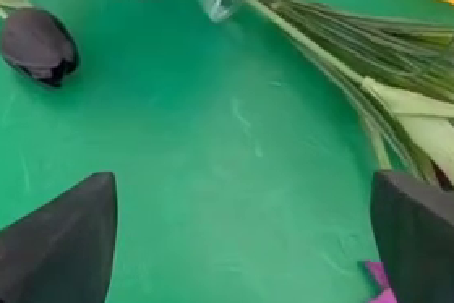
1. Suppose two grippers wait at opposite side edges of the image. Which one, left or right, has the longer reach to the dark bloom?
right
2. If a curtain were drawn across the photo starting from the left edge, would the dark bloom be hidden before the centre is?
yes
